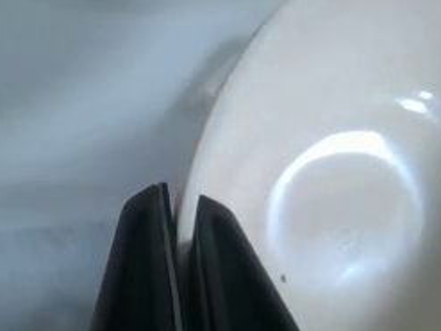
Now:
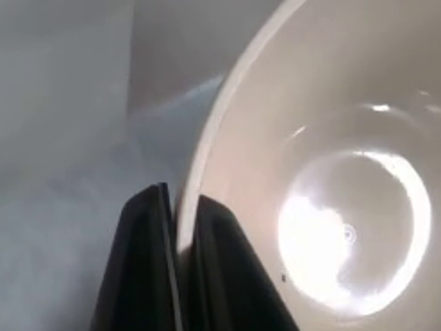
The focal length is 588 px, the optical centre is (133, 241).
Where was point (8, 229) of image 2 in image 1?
[6, 243]
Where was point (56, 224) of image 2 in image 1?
[43, 253]
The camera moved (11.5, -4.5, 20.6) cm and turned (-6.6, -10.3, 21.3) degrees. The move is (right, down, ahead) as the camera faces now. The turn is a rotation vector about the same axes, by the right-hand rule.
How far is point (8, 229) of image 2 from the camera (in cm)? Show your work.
In image 1: (6, 243)
Lens distortion: small
Corrected for the turn = (6, 243) rotated by (6.6, 10.3, -21.3) degrees = (108, 203)
Parallax in x = 108 - 8 = 100 px
Pixels from centre = 108 - 133 = -25 px
Depth = (focal length * move right - pixels from centre * move ahead) / parallax = (588 * 11.5 - (-25) * 20.6) / 100 = (6762 - (-515)) / 100 = 7277 / 100 = 72.8 cm
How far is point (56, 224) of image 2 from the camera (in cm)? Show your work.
In image 1: (43, 253)
Lens distortion: small
Corrected for the turn = (43, 253) rotated by (6.6, 10.3, -21.3) degrees = (145, 199)
Parallax in x = 145 - 56 = 89 px
Pixels from centre = 145 - 133 = 12 px
Depth = (focal length * move right - pixels from centre * move ahead) / parallax = (588 * 11.5 - 12 * 20.6) / 89 = (6762 - 247.2) / 89 = 6514.8 / 89 = 73.2 cm
